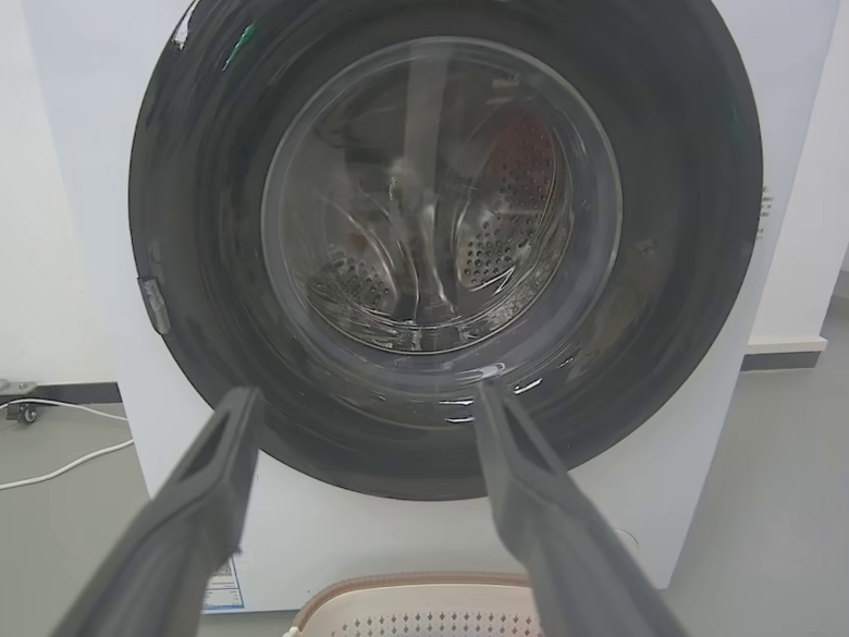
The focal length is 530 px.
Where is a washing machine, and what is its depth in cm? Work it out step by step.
Position in the image: (427, 190)
Endpoints: (98, 298), (758, 298)
Size in pixels = 758 - 98 = 660 px
True size: about 59.6 cm
Distance from the camera = focal length * true size / size in pixels = 530 * 59.6 / 660 = 47.9 cm
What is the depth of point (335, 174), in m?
0.46
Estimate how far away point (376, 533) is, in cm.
59.9
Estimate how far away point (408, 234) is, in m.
0.49
